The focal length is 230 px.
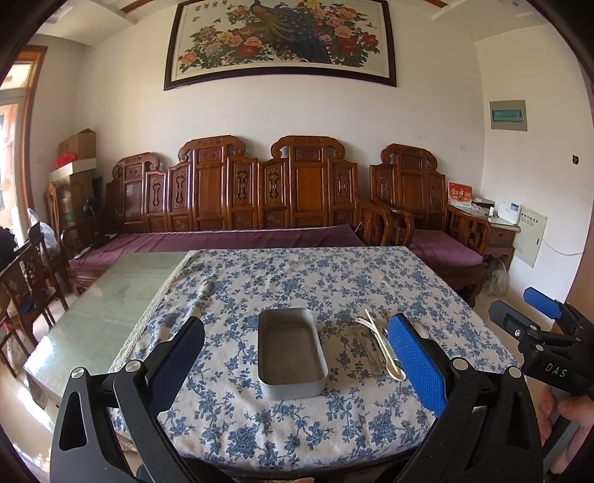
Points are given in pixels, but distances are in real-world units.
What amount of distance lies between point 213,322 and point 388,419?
45.8 centimetres

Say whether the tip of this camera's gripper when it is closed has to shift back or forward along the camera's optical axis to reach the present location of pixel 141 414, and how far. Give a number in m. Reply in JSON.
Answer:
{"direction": "back", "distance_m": 0.087}

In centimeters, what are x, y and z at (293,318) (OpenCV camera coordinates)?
(-0.7, 15.7, 53.1)

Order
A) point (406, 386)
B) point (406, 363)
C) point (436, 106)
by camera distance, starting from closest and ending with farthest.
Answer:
point (406, 363), point (406, 386), point (436, 106)

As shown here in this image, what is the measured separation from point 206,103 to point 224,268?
4.409 ft

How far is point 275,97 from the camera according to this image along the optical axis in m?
1.355

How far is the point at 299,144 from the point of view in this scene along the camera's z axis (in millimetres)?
1463

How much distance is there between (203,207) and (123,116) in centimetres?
119.9

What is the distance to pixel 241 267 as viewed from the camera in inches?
31.77

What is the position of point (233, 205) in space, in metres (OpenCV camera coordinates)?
(-0.442, -0.331, 1.536)

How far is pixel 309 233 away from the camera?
146.0cm

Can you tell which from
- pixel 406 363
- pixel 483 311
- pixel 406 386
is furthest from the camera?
pixel 483 311

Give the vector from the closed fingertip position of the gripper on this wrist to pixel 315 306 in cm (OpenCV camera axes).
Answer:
(5.1, 11.1, 48.3)

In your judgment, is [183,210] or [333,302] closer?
[333,302]

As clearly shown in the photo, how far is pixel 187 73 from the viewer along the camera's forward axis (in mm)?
1189

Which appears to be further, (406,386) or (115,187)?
(115,187)

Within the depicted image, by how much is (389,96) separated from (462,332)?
5.573ft

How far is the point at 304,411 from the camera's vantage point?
32.8 cm

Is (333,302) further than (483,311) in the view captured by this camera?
No

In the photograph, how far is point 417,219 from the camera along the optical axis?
1.595 metres

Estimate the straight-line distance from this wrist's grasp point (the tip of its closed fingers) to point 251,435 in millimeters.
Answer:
310

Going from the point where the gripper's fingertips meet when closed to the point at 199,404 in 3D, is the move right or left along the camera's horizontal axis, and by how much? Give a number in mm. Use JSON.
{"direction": "left", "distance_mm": 178}

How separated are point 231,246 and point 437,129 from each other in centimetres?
185.5

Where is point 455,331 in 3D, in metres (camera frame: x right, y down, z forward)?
(0.423, 0.210, 0.475)

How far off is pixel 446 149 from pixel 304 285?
1.789 m

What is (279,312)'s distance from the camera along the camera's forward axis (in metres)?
0.524

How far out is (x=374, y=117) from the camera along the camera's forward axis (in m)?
1.428
